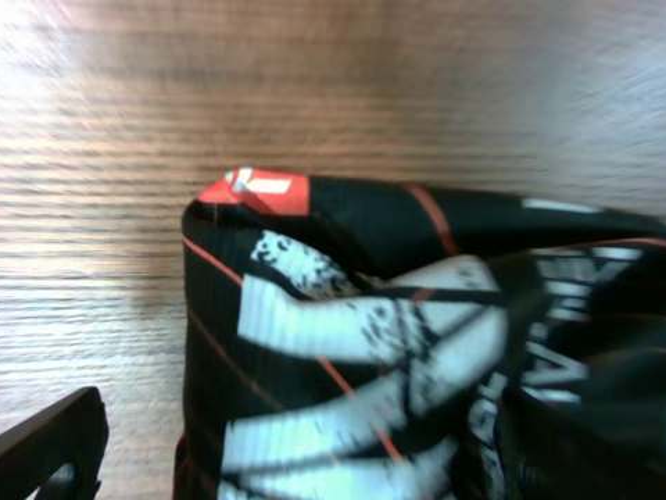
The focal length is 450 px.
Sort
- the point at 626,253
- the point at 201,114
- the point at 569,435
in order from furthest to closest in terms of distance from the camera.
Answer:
the point at 626,253 → the point at 201,114 → the point at 569,435

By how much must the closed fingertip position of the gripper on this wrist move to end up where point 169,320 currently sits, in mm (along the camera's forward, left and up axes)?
(18, 35, 16)

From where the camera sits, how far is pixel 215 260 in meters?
0.092

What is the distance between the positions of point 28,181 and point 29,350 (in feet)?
0.148

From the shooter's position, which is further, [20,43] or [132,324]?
[132,324]

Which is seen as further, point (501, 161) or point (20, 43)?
point (501, 161)

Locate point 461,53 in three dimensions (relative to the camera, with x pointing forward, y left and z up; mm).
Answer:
(100, -28, 43)

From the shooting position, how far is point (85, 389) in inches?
3.41

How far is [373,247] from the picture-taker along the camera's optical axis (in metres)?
0.105

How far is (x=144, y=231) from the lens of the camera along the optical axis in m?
0.103

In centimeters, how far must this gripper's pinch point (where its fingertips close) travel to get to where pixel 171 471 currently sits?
6.6

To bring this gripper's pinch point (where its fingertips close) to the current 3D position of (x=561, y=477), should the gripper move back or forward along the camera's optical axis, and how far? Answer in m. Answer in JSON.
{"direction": "back", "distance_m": 0.020}

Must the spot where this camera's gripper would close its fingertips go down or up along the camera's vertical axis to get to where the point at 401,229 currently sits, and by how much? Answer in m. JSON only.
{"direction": "up", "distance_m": 0.039}

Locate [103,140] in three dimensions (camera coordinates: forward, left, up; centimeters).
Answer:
(9.3, 4.9, 2.3)

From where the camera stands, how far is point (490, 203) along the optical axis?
0.368 feet

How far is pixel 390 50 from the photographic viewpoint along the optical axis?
9.7cm

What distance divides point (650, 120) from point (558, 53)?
31mm

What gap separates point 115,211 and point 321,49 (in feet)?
0.190

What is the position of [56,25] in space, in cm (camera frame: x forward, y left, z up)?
(8.4, 5.4, 4.4)

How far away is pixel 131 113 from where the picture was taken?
0.092 metres

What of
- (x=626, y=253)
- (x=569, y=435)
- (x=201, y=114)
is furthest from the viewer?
(x=626, y=253)

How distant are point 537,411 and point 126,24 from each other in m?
0.107

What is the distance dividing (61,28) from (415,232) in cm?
8.5

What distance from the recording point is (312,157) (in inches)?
4.05

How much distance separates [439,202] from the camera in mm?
109

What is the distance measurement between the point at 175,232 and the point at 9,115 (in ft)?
0.135
